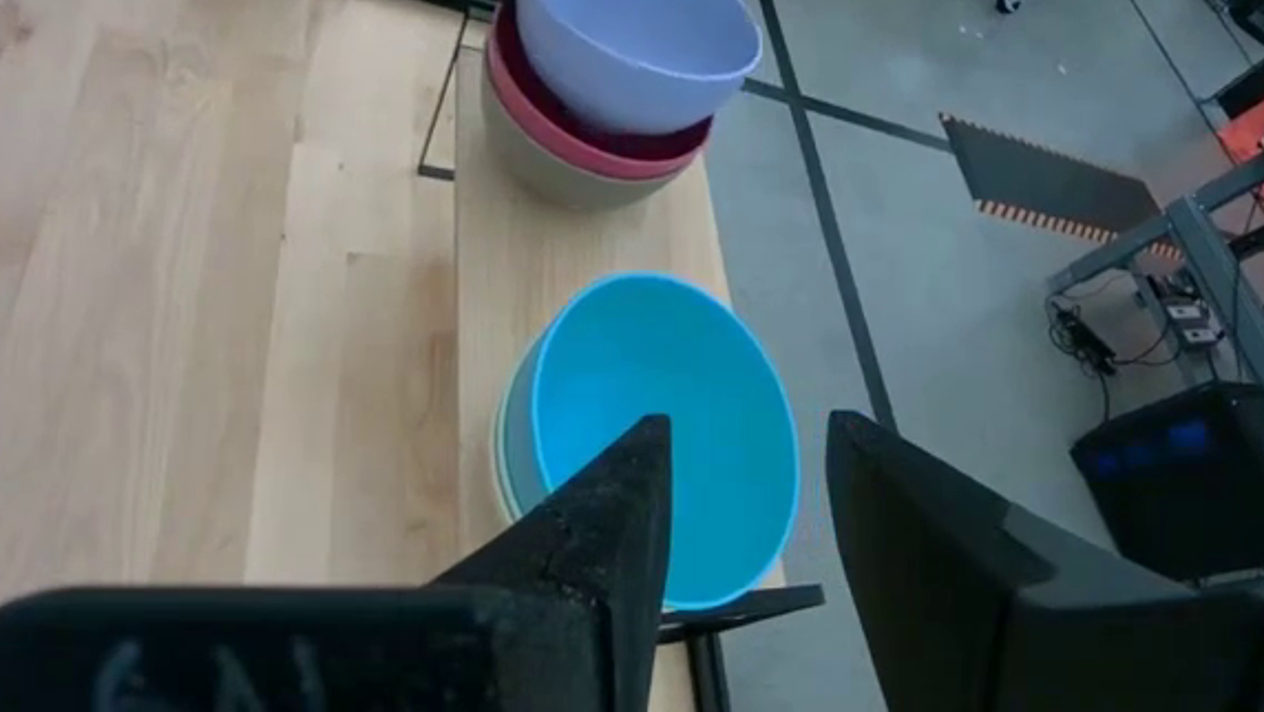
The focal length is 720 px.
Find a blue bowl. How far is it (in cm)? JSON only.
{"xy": [646, 350], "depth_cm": 36.8}
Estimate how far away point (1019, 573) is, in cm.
6.0
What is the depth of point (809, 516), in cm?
169.2
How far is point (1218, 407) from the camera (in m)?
1.920
